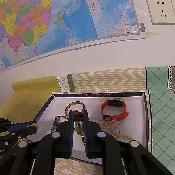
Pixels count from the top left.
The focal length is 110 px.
Question: Tell me how far into the scene the point at (0, 39) sits, measured from the camera. [centimeters] Round it. Answer in a sentence.
Answer: The camera is separated from the point at (0, 39) by 42 cm.

Question: Now find how far the bed cover @ (164, 123) is from the coloured map @ (48, 21). [centimeters] Round it. Answer in a sentence.
Answer: The distance separating the coloured map @ (48, 21) and the bed cover @ (164, 123) is roughly 46 cm.

Question: Estimate how far from the lens the white wall @ (94, 56) is. [centimeters] Round it. Answer in a sentence.
Answer: Judging by eye, the white wall @ (94, 56) is 36 cm from the camera.

Question: the depth at the bed cover @ (164, 123), in centimeters? Round it. Answer in a sentence.
Answer: The z-distance from the camera to the bed cover @ (164, 123) is 19 cm.

Question: In this picture, how far from the camera is the point at (41, 49), in centimeters? Round it. Answer in a sentence.
Answer: From where the picture was taken, the point at (41, 49) is about 40 cm away.

Question: how far behind the point at (90, 150), depth-wise, is the coloured map @ (48, 21), in centimeters? Round it. Answer in a sentence.
Answer: Measured from the camera, the coloured map @ (48, 21) sits behind the point at (90, 150) by 25 cm.

